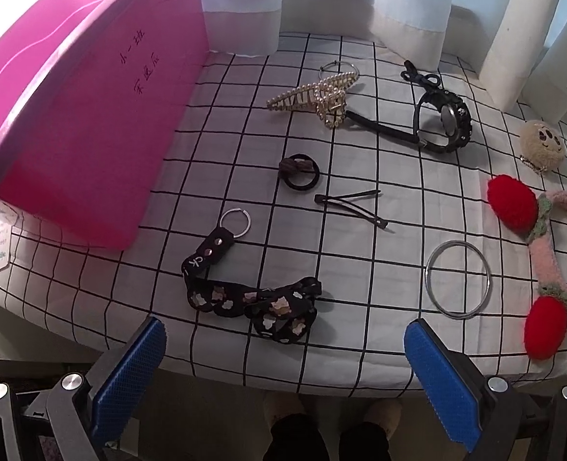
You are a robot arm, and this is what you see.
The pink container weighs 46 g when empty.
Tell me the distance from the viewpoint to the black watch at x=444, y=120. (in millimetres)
279 mm.
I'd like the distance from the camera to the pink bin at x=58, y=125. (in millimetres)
127 mm.
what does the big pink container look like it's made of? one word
plastic
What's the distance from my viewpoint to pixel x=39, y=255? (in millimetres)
267 mm.
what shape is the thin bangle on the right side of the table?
a round ring
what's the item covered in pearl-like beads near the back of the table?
It's a hair claw clip.
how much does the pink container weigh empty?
46 g
